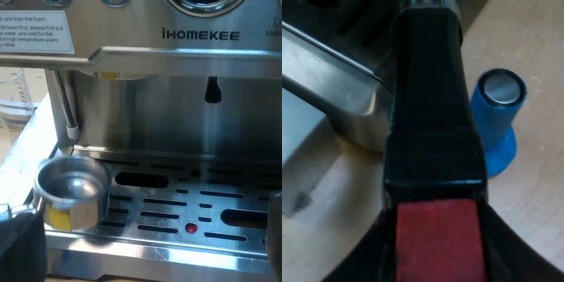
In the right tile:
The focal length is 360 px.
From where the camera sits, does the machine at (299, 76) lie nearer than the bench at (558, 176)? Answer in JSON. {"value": true}
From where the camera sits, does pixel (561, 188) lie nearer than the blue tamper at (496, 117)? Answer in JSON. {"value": false}
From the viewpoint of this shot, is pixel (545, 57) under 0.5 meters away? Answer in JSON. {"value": true}
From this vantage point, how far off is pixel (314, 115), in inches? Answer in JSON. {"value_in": 7.3}
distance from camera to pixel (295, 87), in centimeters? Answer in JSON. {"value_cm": 19.5}
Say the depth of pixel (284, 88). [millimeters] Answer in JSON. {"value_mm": 191}
